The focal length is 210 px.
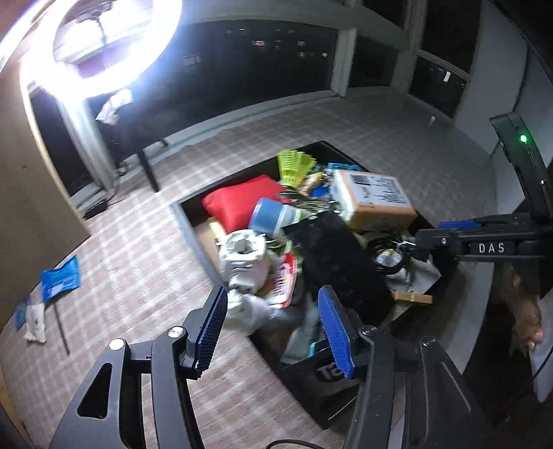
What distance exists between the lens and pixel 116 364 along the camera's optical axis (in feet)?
0.155

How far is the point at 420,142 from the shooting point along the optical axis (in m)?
0.553

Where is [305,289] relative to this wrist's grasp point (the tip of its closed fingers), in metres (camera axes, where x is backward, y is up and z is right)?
(-0.088, -0.026, 0.035)

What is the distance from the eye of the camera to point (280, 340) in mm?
198

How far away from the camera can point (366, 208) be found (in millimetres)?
239

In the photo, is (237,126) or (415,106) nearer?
(237,126)

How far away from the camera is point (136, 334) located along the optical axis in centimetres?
21.9

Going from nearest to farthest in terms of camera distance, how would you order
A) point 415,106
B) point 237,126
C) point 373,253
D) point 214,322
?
point 214,322 < point 373,253 < point 237,126 < point 415,106

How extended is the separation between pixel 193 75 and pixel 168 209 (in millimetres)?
347

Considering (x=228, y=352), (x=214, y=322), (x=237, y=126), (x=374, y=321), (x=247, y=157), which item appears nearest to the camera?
(x=214, y=322)

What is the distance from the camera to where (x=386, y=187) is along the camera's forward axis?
269 millimetres

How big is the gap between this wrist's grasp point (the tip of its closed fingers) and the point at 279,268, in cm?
10.5

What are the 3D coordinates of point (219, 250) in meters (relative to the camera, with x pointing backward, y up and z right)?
(-0.296, -0.025, -0.077)

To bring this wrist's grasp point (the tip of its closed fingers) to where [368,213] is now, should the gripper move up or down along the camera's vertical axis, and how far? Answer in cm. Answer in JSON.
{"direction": "up", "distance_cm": 5.8}

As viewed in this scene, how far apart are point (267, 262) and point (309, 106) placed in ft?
2.014

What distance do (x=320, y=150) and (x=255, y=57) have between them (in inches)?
14.23

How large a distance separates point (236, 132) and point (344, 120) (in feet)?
1.110

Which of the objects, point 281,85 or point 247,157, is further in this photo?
point 281,85

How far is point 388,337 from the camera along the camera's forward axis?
6.6 cm

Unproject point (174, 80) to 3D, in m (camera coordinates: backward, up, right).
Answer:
(-0.366, 0.359, -0.234)

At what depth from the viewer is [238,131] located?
19.68 inches

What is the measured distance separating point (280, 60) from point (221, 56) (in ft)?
0.684

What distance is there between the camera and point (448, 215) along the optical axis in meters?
0.360

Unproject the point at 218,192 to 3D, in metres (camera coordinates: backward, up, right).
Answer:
(-0.309, 0.060, -0.082)

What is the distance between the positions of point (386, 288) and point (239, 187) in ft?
0.797

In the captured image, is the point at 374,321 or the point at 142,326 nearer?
the point at 374,321

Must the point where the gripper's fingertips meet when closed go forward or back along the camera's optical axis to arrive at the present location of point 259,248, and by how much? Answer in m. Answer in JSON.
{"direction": "forward", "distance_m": 0.096}
